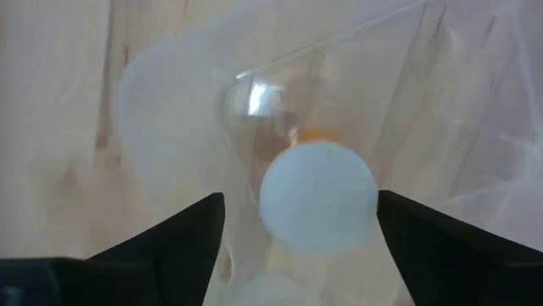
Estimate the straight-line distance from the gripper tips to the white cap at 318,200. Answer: 1.8 centimeters.
